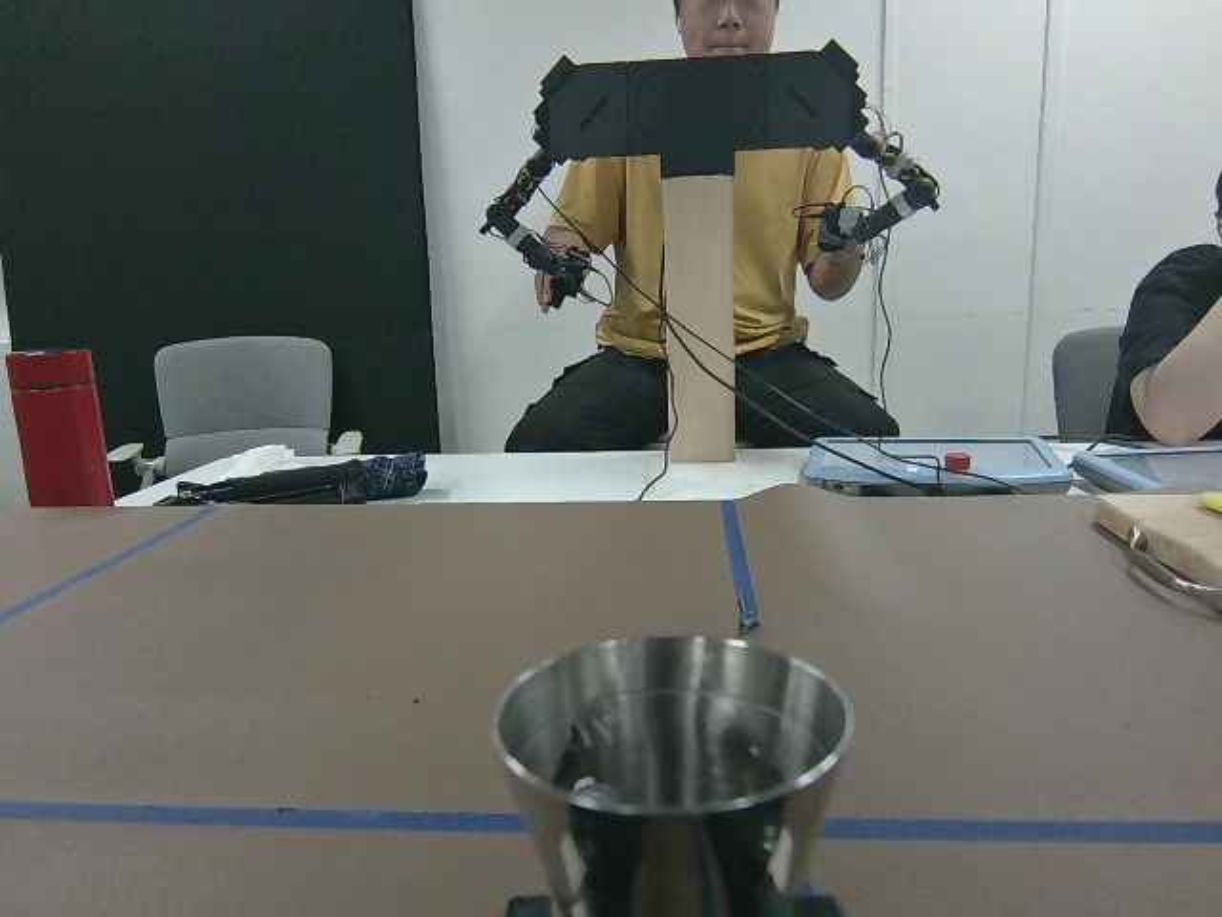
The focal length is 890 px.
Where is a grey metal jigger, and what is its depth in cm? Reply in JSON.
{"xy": [673, 763], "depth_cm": 13.8}
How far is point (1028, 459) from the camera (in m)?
1.077
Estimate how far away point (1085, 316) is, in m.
2.461
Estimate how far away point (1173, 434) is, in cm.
126.4
